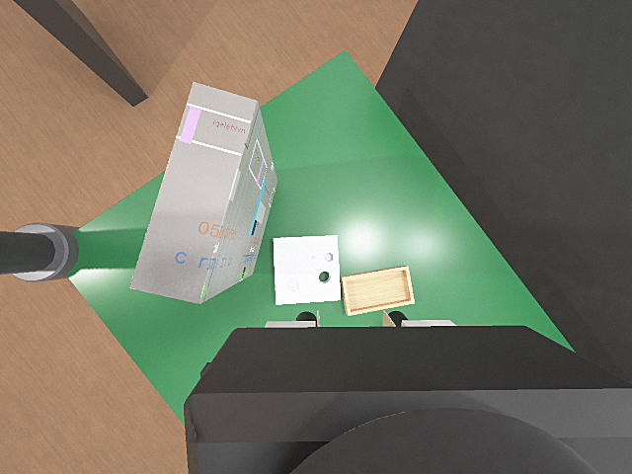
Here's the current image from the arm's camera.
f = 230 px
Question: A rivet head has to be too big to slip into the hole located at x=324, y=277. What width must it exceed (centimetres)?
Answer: 2.0

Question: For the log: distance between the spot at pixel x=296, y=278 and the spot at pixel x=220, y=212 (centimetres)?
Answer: 22.0

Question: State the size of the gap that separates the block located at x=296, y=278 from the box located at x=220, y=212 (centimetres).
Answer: 2.0

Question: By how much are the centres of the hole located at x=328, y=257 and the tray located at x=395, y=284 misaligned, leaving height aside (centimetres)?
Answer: 10.3

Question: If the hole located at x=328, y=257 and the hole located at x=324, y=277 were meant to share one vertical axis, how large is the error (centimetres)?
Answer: 3.4

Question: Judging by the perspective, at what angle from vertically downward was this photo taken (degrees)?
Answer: 6

